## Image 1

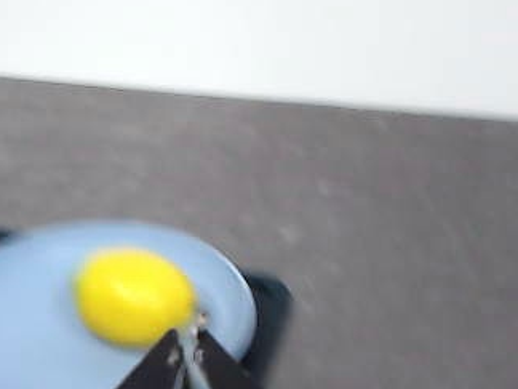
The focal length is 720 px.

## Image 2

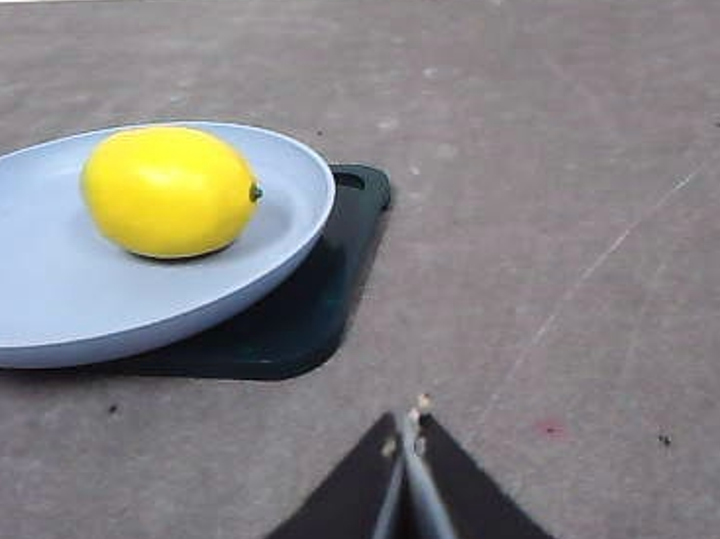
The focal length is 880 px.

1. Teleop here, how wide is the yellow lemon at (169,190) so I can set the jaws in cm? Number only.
7.3
